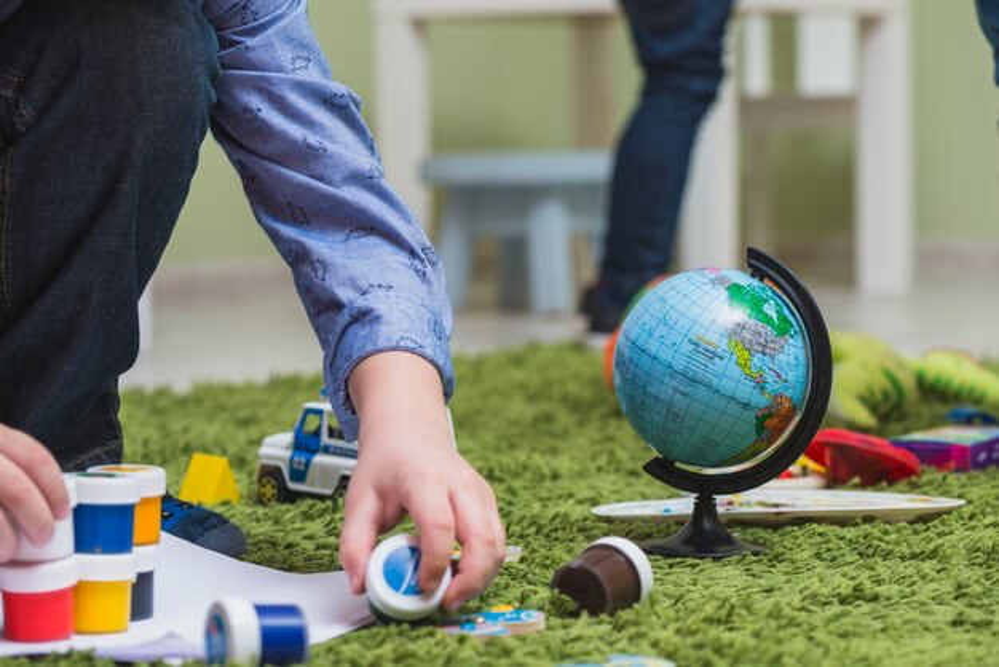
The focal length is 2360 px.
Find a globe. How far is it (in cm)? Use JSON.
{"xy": [722, 388], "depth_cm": 142.7}
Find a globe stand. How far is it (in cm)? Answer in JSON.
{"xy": [765, 468], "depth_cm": 144.8}
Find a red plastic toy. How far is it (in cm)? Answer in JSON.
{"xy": [860, 457], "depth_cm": 168.8}
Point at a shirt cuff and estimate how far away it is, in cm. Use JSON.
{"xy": [385, 340], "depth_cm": 131.1}
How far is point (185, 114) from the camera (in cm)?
139.9
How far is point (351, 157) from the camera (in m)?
1.392
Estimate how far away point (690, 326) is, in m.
1.437
